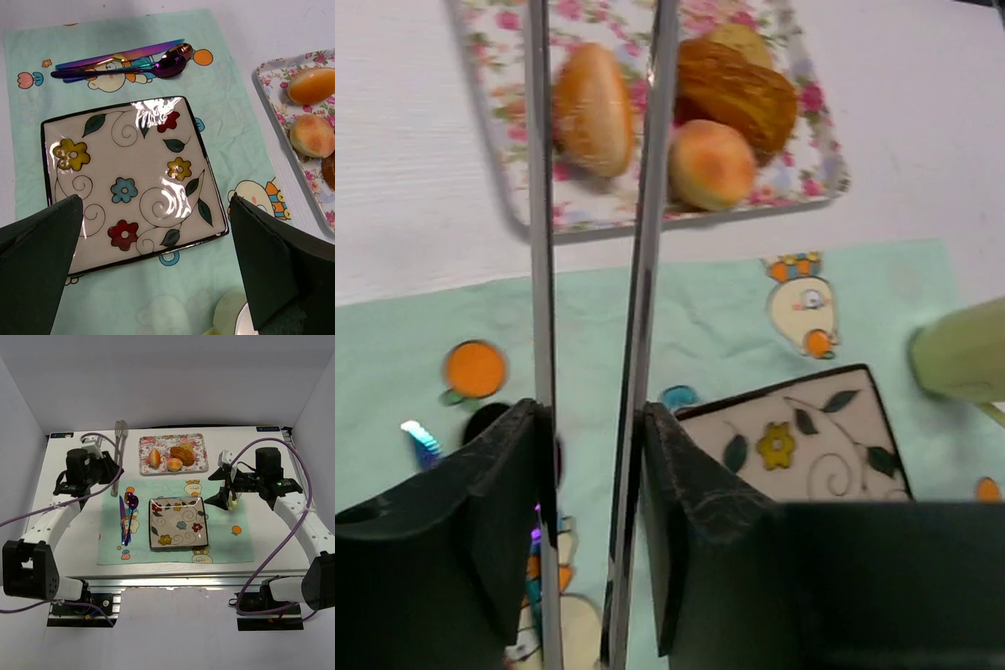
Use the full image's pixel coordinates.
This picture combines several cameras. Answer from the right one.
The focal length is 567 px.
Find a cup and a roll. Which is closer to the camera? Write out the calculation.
Cup: pixel (1004, 352), depth ≈ 40.2 cm
Roll: pixel (594, 108), depth ≈ 33.2 cm
Comparison: 33.2 < 40.2
Closer: roll
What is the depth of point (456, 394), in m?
0.315
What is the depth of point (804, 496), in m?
0.391
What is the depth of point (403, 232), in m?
0.321
